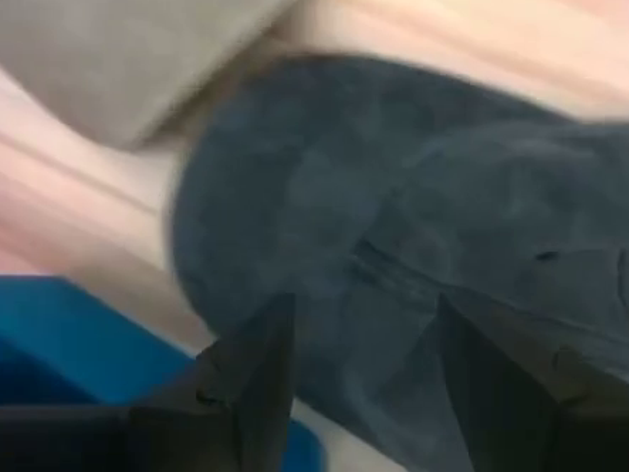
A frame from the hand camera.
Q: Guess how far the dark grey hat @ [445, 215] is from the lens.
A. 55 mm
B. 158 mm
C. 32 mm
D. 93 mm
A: B.
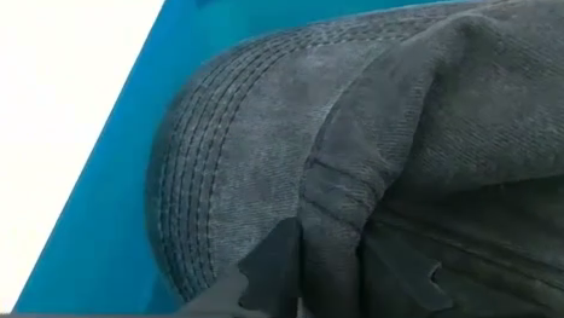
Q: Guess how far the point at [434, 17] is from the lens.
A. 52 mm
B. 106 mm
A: B.
